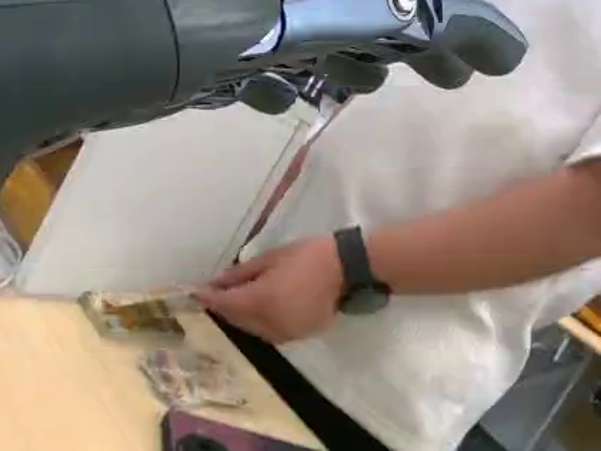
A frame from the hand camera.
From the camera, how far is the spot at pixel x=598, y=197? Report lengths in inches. 18.0 inches.
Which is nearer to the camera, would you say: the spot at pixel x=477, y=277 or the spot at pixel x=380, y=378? The spot at pixel x=477, y=277.
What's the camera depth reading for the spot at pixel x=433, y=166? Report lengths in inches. 21.8 inches.
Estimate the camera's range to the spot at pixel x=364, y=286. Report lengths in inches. 19.5 inches.
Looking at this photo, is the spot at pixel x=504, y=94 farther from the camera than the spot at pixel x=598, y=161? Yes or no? Yes.
